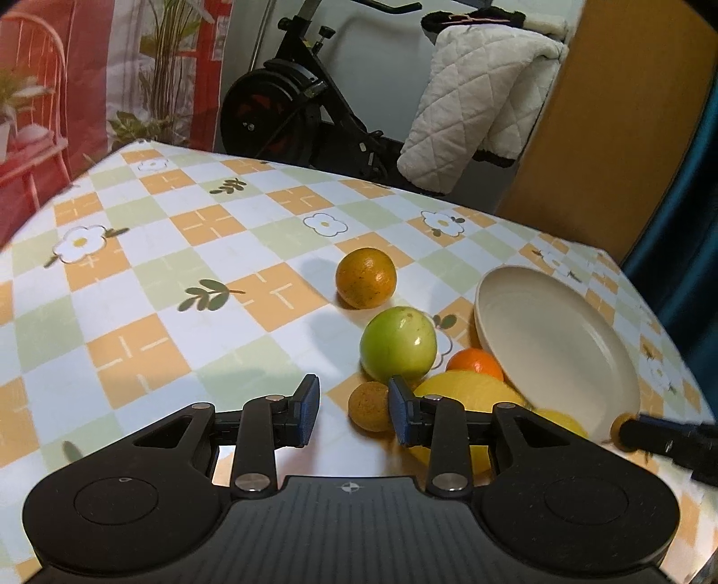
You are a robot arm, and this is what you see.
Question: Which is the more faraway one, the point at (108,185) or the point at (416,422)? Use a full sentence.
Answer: Of the point at (108,185) and the point at (416,422), the one farther from the camera is the point at (108,185).

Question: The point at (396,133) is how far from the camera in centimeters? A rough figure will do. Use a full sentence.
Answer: The estimated depth of the point at (396,133) from the camera is 118 cm.

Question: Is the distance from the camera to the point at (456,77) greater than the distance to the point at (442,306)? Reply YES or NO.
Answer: YES.

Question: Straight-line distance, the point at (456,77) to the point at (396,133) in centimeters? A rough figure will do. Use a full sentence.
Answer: Taking depth into account, the point at (456,77) and the point at (396,133) are 57 cm apart.

